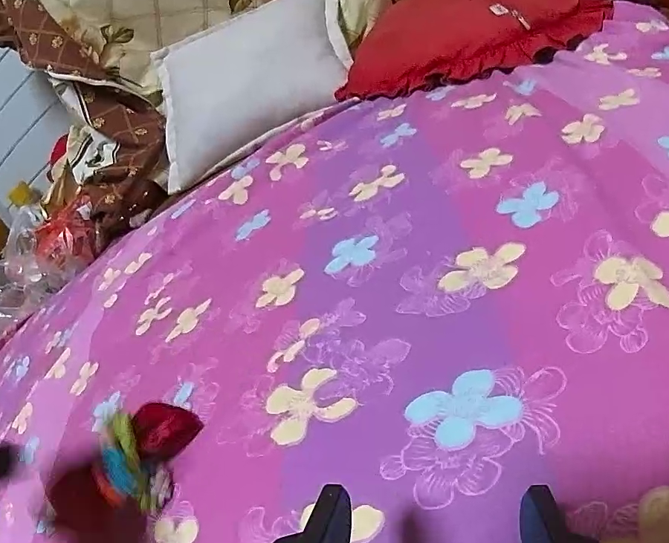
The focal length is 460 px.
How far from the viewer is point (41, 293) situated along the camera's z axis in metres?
0.888

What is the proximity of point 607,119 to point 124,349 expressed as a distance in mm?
435

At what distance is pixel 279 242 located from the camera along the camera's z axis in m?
0.361

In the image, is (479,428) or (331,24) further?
(331,24)

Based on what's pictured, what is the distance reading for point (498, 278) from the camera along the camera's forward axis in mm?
212

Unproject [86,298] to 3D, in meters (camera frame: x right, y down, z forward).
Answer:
(-0.354, 0.017, 0.585)

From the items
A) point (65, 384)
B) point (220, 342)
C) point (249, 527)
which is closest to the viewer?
point (249, 527)

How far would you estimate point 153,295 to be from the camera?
0.429 m

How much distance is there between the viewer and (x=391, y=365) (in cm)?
20.2

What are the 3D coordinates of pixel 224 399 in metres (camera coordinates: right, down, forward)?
(-0.063, 0.069, 0.246)

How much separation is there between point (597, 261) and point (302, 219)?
23.9 cm

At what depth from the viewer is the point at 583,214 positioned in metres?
0.218

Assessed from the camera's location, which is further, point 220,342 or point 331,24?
point 331,24

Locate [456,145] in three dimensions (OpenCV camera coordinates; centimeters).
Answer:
(9.3, -10.5, 35.3)

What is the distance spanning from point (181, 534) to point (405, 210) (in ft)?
0.776

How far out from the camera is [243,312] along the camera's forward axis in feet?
1.009

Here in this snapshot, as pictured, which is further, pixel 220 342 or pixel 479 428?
pixel 220 342

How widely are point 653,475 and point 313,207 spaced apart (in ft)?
1.055

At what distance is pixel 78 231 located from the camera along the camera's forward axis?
0.910 m

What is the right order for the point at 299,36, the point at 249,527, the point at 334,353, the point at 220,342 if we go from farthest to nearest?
the point at 299,36, the point at 220,342, the point at 334,353, the point at 249,527

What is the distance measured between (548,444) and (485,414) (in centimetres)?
2.8

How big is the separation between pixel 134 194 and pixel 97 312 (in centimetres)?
45.9

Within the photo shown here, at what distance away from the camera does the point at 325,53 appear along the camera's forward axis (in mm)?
798
